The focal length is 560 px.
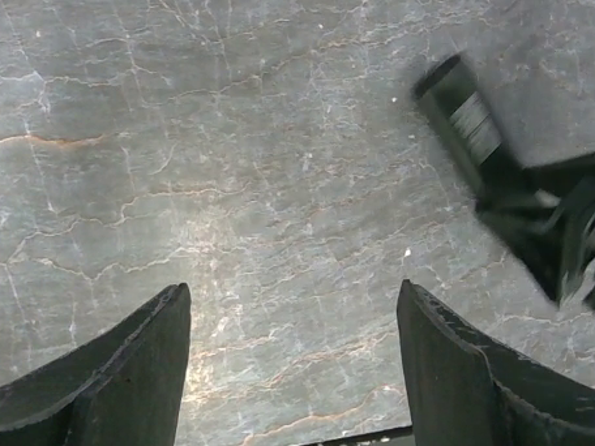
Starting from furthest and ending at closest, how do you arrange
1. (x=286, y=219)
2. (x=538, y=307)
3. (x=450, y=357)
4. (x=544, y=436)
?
(x=538, y=307)
(x=286, y=219)
(x=450, y=357)
(x=544, y=436)

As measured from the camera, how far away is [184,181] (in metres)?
0.290

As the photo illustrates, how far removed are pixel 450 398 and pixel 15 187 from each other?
22.8 centimetres

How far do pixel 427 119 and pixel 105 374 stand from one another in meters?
0.285

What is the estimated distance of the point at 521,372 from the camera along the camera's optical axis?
0.294 feet

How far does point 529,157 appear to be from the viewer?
391mm

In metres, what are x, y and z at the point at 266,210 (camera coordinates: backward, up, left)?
(-0.313, 0.007, 0.017)

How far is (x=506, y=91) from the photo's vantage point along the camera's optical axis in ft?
1.222

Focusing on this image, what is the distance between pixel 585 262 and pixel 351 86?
0.159m

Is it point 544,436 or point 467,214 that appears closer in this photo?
point 544,436

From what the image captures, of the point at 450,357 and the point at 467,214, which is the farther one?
the point at 467,214

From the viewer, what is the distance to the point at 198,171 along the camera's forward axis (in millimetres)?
293

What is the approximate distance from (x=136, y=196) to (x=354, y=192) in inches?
4.97

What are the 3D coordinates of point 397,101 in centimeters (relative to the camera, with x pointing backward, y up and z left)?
(-33.7, 7.3, -6.0)

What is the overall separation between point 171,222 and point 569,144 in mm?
293

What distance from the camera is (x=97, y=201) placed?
0.274 meters

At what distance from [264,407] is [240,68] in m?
0.196

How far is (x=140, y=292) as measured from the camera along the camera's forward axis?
0.955ft

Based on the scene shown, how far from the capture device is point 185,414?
1.032 ft

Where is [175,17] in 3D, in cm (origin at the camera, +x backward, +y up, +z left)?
(-27.4, 10.0, 5.9)

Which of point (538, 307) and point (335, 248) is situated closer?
point (335, 248)

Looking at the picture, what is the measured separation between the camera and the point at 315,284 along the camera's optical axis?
0.336 meters

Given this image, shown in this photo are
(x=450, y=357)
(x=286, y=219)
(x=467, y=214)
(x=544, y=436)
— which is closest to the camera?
(x=544, y=436)
